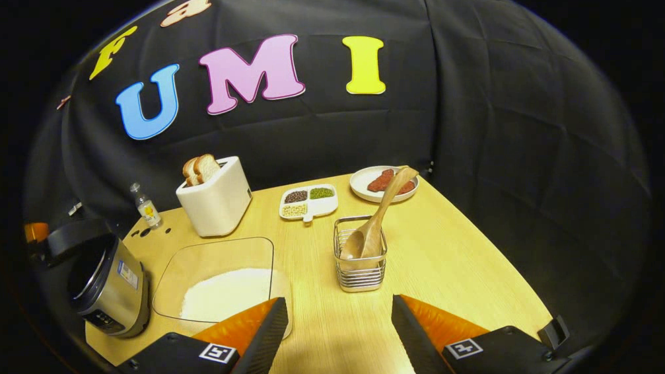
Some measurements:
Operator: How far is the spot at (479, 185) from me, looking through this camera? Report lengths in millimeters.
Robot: 767mm
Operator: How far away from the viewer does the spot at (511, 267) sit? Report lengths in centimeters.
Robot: 26.6cm
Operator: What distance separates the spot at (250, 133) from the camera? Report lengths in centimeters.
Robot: 70.8cm
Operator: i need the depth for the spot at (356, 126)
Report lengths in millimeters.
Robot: 799mm
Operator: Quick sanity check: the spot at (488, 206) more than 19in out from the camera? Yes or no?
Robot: yes
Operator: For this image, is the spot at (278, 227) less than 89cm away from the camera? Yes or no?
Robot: yes
